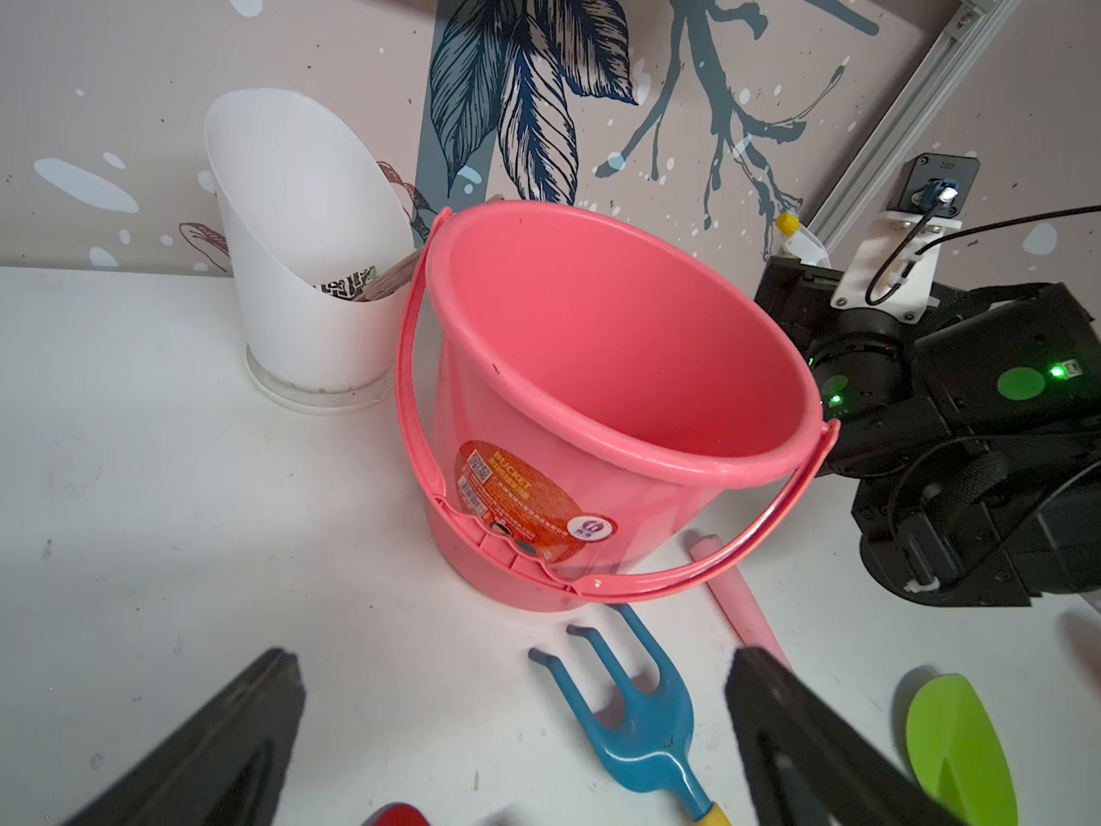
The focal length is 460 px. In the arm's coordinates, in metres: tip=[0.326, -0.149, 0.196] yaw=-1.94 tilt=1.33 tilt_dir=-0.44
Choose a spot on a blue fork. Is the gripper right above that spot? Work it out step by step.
Blue fork: pixel (642, 749)
Going straight down, the gripper lands: below the image
Gap right in the image ≈ 0.119 m
Gap up in the image ≈ 0.033 m
Image right, in the arm's axes = (cos(yaw), sin(yaw)) = (cos(-1.94), sin(-1.94)) = (-0.361, -0.933)
Image up, in the arm's axes = (-sin(yaw), cos(yaw)) = (0.933, -0.361)
Move = gap right · image right + gap up · image up = 0.119 · (-0.361, -0.933) + 0.033 · (0.933, -0.361) = (-0.012, -0.123) m
New position = tip + move = (0.326, -0.149) + (-0.012, -0.123) = (0.314, -0.272) m
Distance to move = √((-0.012)² + (-0.123)²) = 0.124 m
Lined up (within 0.02 m)? 0.124 ≥ 0.02, so no
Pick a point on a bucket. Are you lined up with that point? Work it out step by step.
Bucket: pixel (697, 385)
Going straight down, the gripper lands: below the image
Gap right in the image ≈ 0.145 m
Gap up in the image ≈ 0.206 m
Image right, in the arm's axes = (cos(yaw), sin(yaw)) = (cos(-1.94), sin(-1.94)) = (-0.361, -0.933)
Image up, in the arm's axes = (-sin(yaw), cos(yaw)) = (0.933, -0.361)
Move = gap right · image right + gap up · image up = 0.145 · (-0.361, -0.933) + 0.206 · (0.933, -0.361) = (0.140, -0.210) m
New position = tip + move = (0.326, -0.149) + (0.140, -0.210) = (0.466, -0.359) m
Distance to move = √(0.140² + (-0.210)²) = 0.252 m
Lined up (within 0.02 m)? 0.252 ≥ 0.02, so no
